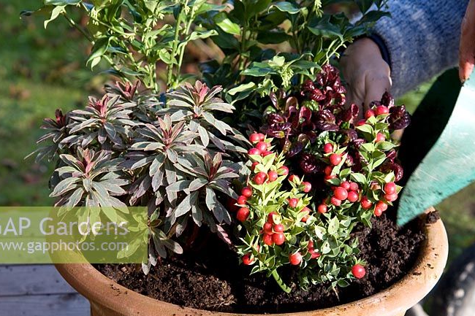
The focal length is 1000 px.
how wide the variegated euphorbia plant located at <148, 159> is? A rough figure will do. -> about 0.22 meters
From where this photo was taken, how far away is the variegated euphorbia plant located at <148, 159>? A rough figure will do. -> about 1.06 meters
